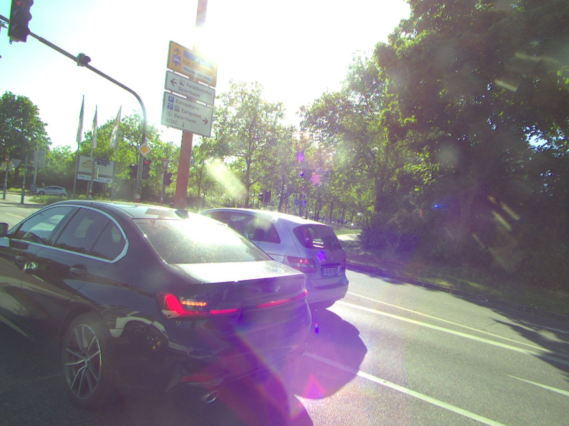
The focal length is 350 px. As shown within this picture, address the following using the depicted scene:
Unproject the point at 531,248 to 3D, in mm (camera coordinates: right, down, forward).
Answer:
(8661, 1192, 11780)

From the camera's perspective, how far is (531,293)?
33.7 ft

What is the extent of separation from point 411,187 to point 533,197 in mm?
5048

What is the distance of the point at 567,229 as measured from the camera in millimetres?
12569

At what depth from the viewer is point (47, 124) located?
2411 inches

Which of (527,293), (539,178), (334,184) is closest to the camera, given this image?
(527,293)

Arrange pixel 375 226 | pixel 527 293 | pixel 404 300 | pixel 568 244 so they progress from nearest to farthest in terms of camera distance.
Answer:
pixel 404 300
pixel 527 293
pixel 568 244
pixel 375 226

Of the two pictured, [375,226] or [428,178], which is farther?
[375,226]

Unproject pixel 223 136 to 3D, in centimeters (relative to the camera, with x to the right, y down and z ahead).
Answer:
(-584, -723, 3489)

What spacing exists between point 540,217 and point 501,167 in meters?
5.40

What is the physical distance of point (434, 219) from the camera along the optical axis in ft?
49.8

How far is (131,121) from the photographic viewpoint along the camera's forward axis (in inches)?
1631

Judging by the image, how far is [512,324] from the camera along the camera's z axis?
7114 millimetres

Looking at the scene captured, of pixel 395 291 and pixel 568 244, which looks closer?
pixel 395 291

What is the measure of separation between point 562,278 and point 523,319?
4.03 m

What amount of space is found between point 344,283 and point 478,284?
7547 millimetres

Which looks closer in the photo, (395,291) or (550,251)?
(395,291)

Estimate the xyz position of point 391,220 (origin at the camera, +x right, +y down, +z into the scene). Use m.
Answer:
(5.25, 0.35, 16.87)

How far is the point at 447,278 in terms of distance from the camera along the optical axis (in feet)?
38.4

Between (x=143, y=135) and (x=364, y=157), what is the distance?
2489cm

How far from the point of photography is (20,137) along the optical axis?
54.8m

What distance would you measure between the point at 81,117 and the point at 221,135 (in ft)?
42.6

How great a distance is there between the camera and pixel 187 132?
44.0 ft
